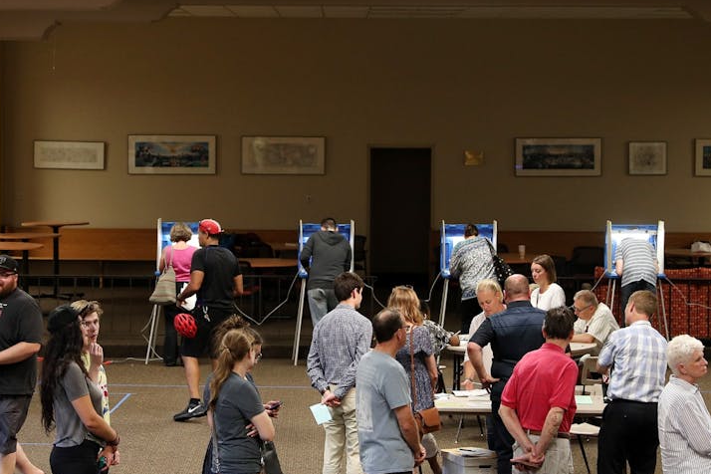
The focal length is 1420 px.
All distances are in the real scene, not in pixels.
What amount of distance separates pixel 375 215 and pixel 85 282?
4.63 metres

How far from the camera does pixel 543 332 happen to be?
783 centimetres

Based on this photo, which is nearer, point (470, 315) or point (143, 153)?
point (470, 315)

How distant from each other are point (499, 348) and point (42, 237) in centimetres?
1151

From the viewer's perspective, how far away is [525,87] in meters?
21.6

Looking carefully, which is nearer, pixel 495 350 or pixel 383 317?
pixel 383 317

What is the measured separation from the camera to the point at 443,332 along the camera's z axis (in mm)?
9943

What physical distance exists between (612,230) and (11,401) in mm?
9793

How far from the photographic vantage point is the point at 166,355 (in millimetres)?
15156

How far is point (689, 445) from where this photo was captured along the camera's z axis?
6.91 metres

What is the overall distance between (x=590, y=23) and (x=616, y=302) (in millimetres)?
6384

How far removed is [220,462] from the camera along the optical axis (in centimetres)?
664

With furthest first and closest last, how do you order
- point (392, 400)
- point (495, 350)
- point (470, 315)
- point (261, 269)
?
point (261, 269) → point (470, 315) → point (495, 350) → point (392, 400)

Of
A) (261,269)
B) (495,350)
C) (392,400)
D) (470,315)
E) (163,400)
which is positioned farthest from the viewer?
(261,269)

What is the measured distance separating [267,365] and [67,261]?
7.09 meters

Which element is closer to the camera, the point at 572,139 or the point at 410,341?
the point at 410,341

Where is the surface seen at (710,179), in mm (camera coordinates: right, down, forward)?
(5332, -865, 21699)

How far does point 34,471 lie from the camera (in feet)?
30.3

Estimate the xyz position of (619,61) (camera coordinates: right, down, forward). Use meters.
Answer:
(3.97, -2.65, 21.59)

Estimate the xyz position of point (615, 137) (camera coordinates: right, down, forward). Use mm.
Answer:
(3925, -1499, 21690)

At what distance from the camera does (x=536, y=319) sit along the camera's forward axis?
860 cm

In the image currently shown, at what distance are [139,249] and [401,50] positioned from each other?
16.3 feet

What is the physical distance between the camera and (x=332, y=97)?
21.6 meters
